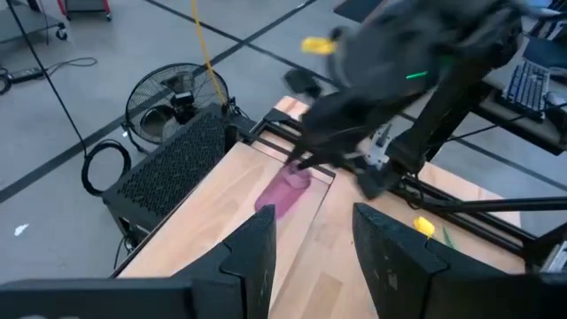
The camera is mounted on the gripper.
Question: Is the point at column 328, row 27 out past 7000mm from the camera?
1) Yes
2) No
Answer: 2)

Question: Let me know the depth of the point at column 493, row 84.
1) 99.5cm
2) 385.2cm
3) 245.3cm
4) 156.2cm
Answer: 1)

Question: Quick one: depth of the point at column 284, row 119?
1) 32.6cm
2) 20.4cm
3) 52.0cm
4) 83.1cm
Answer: 4)

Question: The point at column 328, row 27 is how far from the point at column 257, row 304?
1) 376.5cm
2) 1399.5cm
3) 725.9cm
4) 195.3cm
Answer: 1)

